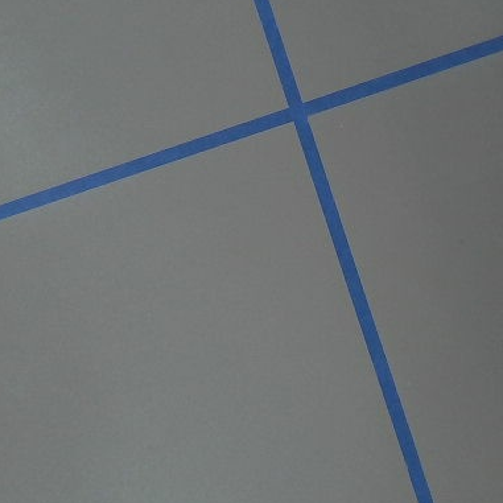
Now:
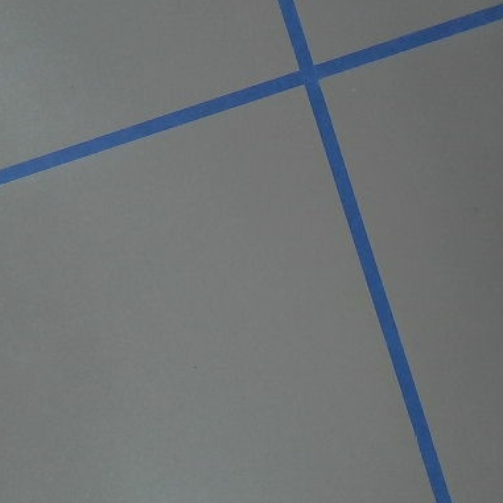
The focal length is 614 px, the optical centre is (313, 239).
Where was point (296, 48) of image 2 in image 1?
[285, 86]
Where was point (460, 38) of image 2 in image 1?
[443, 76]
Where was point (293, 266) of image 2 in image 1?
[285, 297]
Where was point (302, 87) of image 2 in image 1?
[292, 124]
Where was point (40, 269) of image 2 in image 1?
[37, 303]
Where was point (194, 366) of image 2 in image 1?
[189, 396]
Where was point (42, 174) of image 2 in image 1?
[39, 210]
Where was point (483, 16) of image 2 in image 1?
[466, 54]
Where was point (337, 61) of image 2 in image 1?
[325, 98]
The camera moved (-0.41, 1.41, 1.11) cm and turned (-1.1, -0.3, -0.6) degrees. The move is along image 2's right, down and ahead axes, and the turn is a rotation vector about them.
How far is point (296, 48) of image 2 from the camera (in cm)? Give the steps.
Match in image 1: (285, 86)
Lens distortion: small
Corrected for the turn = (285, 86) rotated by (1.1, 0.3, 0.6) degrees = (290, 73)
Disparity in y = 73 - 48 = 25 px
Pixels from centre = 73 - 239 = -166 px
Depth = (focal length * move down - pixels from centre * move ahead) / disparity = (614 * 1.41 - (-166) * 1.11) / 25 = (865.74 - (-184.26)) / 25 = 1050 / 25 = 42.0 cm
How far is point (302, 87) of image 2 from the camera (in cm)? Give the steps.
Match in image 1: (292, 124)
Lens distortion: small
Corrected for the turn = (292, 124) rotated by (1.1, 0.3, 0.6) degrees = (296, 112)
Disparity in y = 112 - 87 = 25 px
Pixels from centre = 112 - 239 = -127 px
Depth = (focal length * move down - pixels from centre * move ahead) / disparity = (614 * 1.41 - (-127) * 1.11) / 25 = (865.74 - (-140.97)) / 25 = 1006.71 / 25 = 40.3 cm
